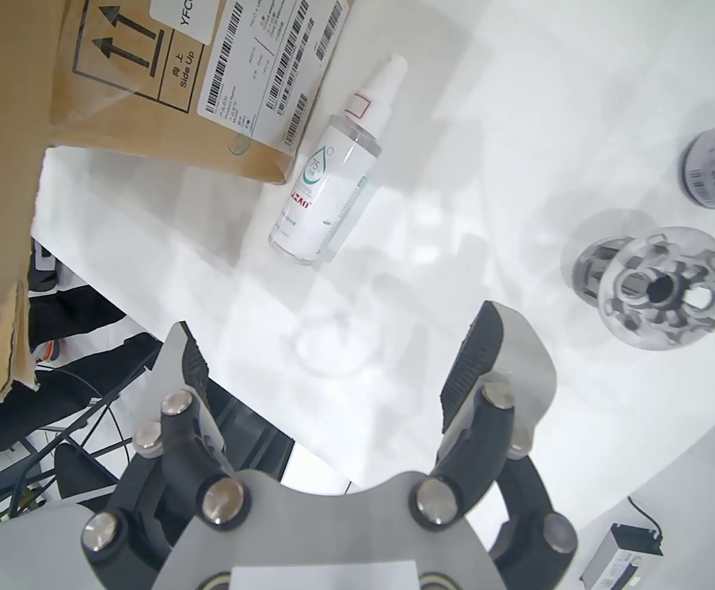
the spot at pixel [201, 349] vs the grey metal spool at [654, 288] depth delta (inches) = 7.1
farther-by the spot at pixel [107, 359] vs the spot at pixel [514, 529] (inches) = 31.6
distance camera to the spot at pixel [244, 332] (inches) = 11.3
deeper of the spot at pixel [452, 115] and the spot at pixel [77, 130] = spot at pixel [452, 115]
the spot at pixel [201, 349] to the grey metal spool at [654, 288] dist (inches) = 14.2
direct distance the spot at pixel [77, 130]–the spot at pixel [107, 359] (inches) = 42.4
